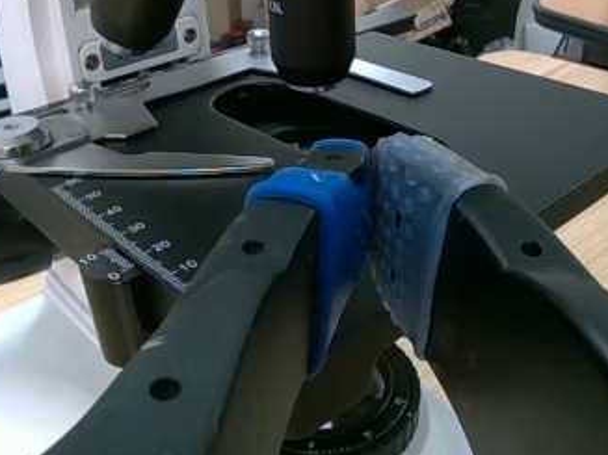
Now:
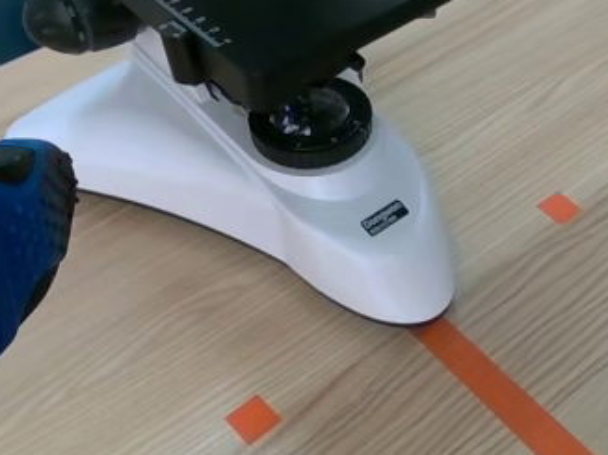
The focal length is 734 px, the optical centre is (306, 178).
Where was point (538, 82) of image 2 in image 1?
hidden
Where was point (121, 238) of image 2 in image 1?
out of view
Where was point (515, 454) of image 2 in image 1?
out of view
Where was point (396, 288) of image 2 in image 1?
out of view
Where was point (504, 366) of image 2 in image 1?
out of view
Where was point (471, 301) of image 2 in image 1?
out of view
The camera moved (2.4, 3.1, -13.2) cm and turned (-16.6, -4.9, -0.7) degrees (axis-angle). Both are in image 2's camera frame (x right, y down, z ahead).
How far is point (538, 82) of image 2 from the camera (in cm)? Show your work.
In image 1: hidden, so can't triangulate
Depth ≈ 51.4 cm
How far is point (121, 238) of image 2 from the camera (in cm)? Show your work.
In image 1: out of view, so can't triangulate
Depth ≈ 44.3 cm
